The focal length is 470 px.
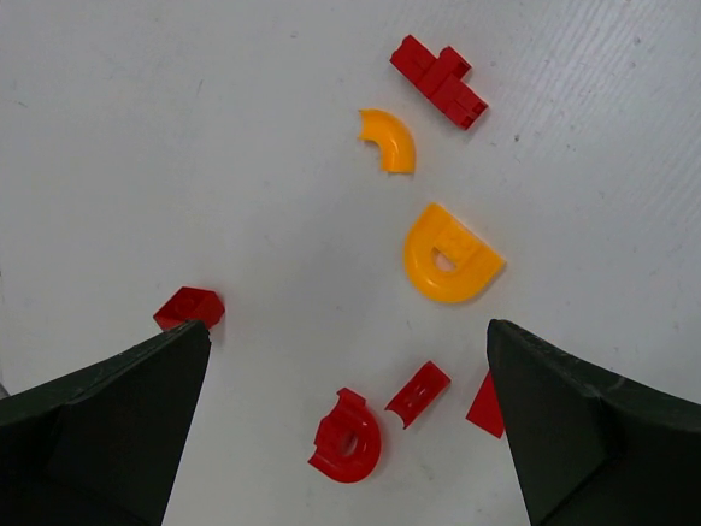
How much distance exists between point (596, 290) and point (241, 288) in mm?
216

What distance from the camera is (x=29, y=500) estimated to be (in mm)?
72

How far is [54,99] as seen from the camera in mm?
410

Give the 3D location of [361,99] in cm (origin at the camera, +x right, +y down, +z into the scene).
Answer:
(0.6, -9.0, 26.2)

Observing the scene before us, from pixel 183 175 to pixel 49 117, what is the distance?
175 mm

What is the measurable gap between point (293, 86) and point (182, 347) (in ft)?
0.656

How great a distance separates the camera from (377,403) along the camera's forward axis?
10.79 inches

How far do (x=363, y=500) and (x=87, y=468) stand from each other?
233mm

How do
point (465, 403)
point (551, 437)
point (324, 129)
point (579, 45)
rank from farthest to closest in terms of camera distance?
point (324, 129)
point (465, 403)
point (579, 45)
point (551, 437)

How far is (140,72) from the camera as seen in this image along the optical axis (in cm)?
35.2

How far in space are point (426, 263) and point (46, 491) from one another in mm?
193

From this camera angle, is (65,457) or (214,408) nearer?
(65,457)

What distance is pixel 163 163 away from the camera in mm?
348

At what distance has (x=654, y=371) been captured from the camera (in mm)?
201

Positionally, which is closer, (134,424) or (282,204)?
(134,424)

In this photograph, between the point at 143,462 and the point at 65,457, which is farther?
the point at 143,462

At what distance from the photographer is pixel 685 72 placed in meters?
0.187

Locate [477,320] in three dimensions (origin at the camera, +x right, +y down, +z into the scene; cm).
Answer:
(6.5, 3.0, 23.9)

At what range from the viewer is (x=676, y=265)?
7.62 inches

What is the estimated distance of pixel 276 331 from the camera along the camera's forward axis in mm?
308

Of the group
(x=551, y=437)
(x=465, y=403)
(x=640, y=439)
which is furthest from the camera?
(x=465, y=403)

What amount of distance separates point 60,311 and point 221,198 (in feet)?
0.762

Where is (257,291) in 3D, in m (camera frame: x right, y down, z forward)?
(-0.061, 0.019, 0.313)
